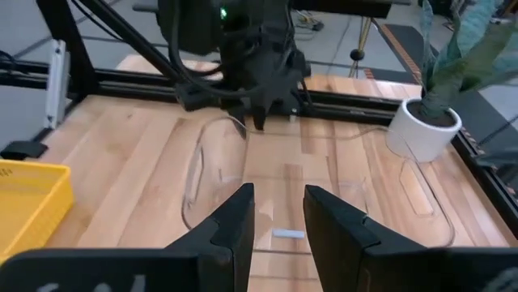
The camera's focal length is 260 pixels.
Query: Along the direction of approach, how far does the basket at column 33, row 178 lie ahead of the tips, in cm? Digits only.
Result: 20.0
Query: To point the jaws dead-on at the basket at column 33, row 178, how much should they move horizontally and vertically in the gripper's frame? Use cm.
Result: left: 29.6; down: 9.7
